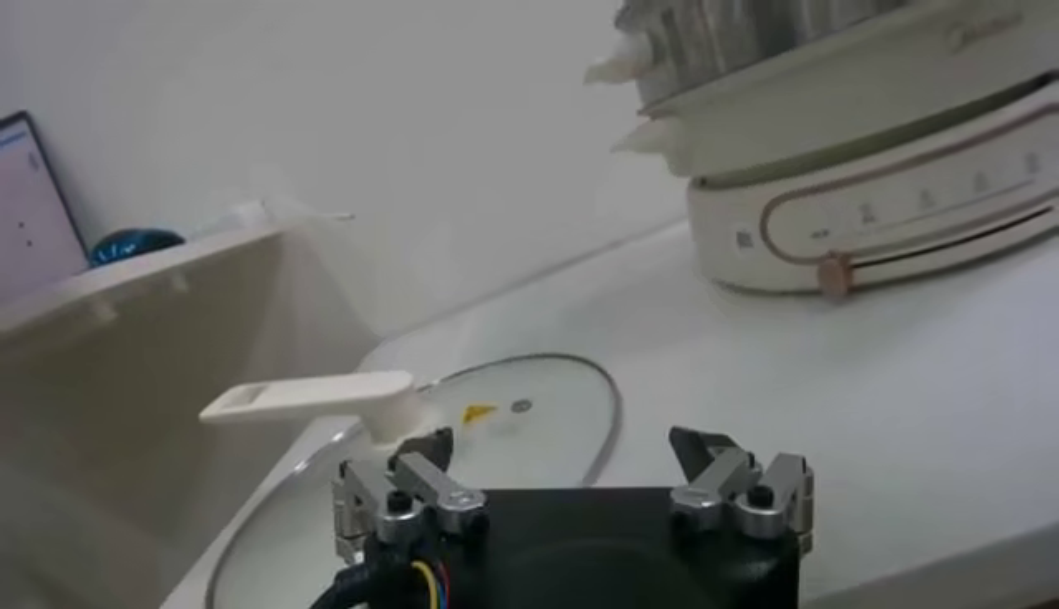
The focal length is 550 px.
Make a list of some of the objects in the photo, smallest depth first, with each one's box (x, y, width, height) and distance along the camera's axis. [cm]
- glass pot lid: [207, 354, 414, 255], 34.1 cm
- blue computer mouse: [89, 228, 96, 38], 53.2 cm

